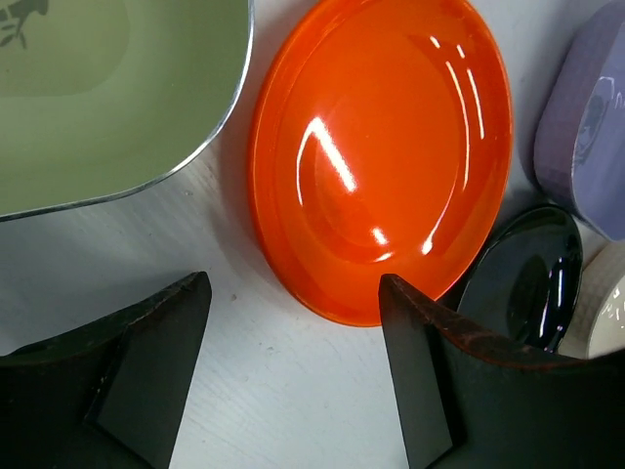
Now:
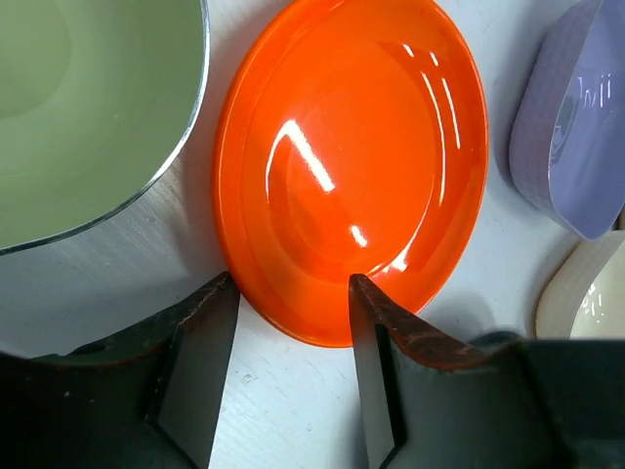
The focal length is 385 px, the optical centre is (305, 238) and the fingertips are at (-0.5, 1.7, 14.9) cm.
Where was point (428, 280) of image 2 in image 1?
[448, 268]
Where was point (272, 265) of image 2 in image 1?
[300, 245]
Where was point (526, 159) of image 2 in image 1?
[551, 157]
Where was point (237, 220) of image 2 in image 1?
[269, 200]
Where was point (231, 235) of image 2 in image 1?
[263, 212]
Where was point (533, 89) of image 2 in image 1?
[561, 87]
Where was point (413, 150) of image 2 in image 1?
[438, 140]
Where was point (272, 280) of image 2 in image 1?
[300, 259]
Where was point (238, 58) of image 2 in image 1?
[275, 48]
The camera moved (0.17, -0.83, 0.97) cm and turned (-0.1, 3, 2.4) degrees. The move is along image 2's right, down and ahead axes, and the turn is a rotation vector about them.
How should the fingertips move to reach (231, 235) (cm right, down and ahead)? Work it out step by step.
Match in image 1: (263, 212)
Lens distortion: small
Without the rotation = (263, 212) rotated by (0.1, -3, -2.4) degrees = (241, 213)
Parallax in y = 213 - 235 = -22 px
Pixels from centre = 213 - 238 = -25 px
Depth = (focal length × move down - pixels from centre × move ahead) / parallax = (385 × (-0.83) - (-25) × 0.97) / (-22) = (-319.55 - (-24.25)) / (-22) = -295.3 / (-22) = 13.4 cm
Right of the camera = (x - centre x) × depth / focal length = (231 - 305) × 13.4 / 385 = -2.6 cm
Down from the camera = (y - centre y) × depth / focal length = (235 - 238) × 13.4 / 385 = -0.1 cm
Offset = (right, down, depth) - fingertips = (-2.6, -0.1, 13.4) - (-0.5, 1.7, 14.9) = (-2.1, -1.8, -1.5) cm
Between the fingers? no
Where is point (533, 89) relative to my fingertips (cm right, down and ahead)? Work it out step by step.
Match in image 1: (561, 87)
Lens distortion: small
Without the rotation = (561, 87) rotated by (0.1, -3, -2.4) degrees = (527, 81)
Parallax in y = 81 - 89 = -8 px, too small to triangulate
Depth by eye ≈ 22.4 cm
Right of the camera ≈ 13.5 cm
Down from the camera ≈ -8.8 cm
Offset = (right, down, depth) - fingertips = (13.5, -8.8, 22.4) - (-0.5, 1.7, 14.9) = (14.0, -10.5, 7.5) cm
Between the fingers? no
